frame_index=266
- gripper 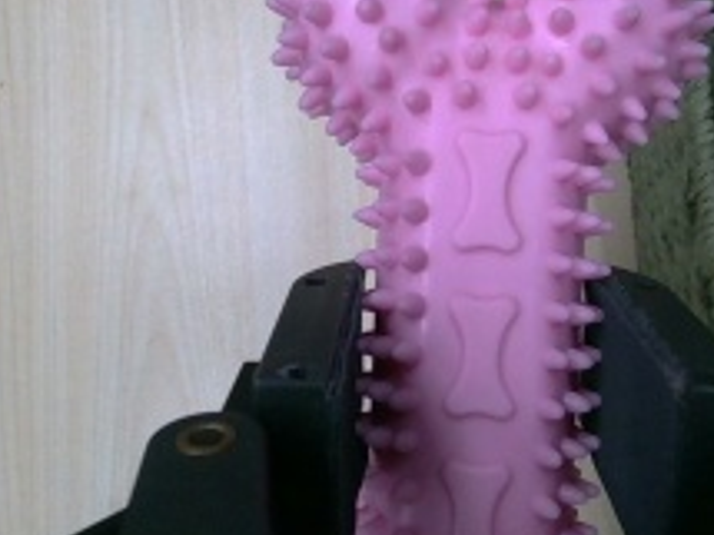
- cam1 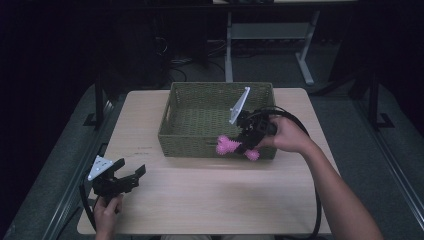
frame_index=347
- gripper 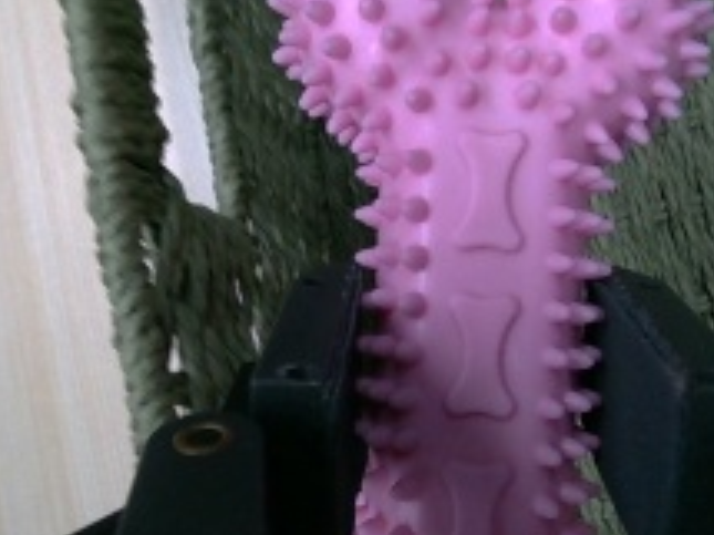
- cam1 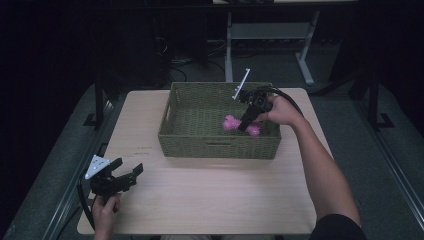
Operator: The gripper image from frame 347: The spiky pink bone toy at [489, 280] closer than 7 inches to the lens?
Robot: yes
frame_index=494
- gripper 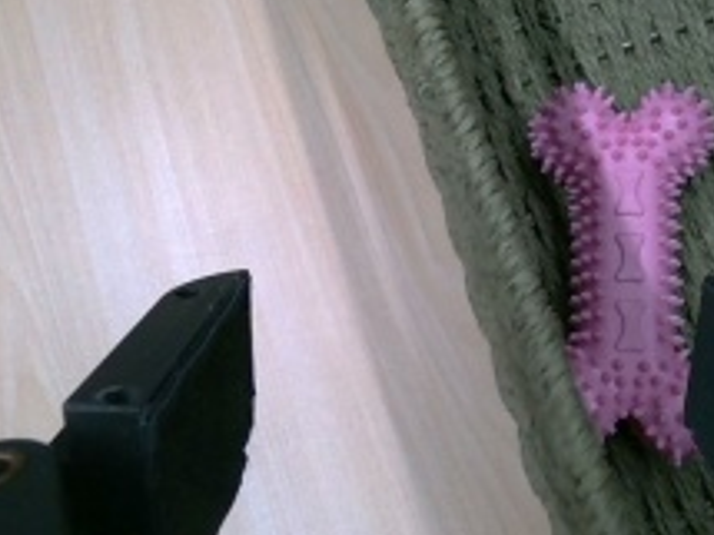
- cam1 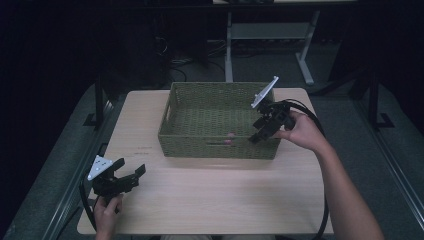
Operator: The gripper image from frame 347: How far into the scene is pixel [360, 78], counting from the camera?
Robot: 3 inches
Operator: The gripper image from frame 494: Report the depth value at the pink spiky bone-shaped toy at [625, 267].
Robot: 8 inches
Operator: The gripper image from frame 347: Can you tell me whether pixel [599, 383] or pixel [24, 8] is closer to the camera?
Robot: pixel [599, 383]
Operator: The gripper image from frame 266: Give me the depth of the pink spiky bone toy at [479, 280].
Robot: 3 inches
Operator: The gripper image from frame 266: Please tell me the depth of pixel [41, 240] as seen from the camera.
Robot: 11 inches
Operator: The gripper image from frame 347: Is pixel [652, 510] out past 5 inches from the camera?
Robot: no
